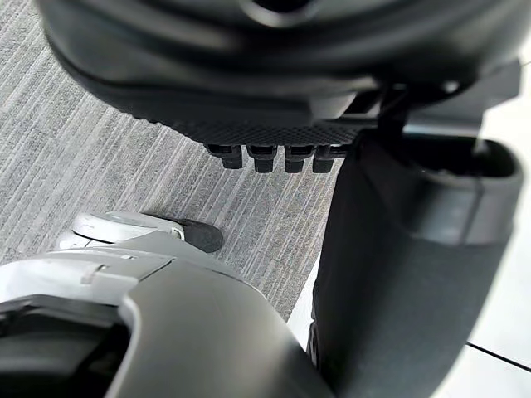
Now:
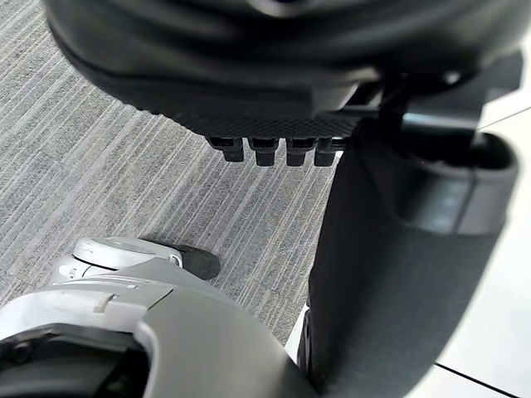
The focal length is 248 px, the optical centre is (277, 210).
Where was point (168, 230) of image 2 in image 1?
[169, 204]
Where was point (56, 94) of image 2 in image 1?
[42, 66]
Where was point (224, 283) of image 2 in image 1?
[228, 255]
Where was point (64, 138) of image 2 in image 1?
[55, 114]
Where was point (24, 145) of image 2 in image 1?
[17, 123]
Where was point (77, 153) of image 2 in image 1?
[70, 129]
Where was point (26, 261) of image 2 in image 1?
[34, 239]
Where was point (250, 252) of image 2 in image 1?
[253, 224]
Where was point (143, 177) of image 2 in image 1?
[138, 151]
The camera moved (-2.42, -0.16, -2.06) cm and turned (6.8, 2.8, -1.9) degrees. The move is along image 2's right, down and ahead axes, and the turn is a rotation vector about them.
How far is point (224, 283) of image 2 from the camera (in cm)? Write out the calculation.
Match in image 1: (228, 255)
Lens distortion: small
Without the rotation = (228, 255) rotated by (-6.8, -2.8, 1.9) degrees = (212, 285)
Shift in x = 212 - 224 = -12 px
Pixels from centre = 212 - 277 = -65 px
Depth = (focal length × move right - pixels from centre × move ahead) / shift = (248 × (-2.42) - (-65) × (-2.06)) / (-12) = (-600.16 - 133.9) / (-12) = -734.06 / (-12) = 61.2 cm
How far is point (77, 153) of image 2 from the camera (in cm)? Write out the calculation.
Match in image 1: (70, 129)
Lens distortion: small
Without the rotation = (70, 129) rotated by (-6.8, -2.8, 1.9) degrees = (58, 151)
Shift in x = 58 - 77 = -19 px
Pixels from centre = 58 - 277 = -219 px
Depth = (focal length × move right - pixels from centre × move ahead) / shift = (248 × (-2.42) - (-219) × (-2.06)) / (-19) = (-600.16 - 451.14) / (-19) = -1051.3 / (-19) = 55.3 cm
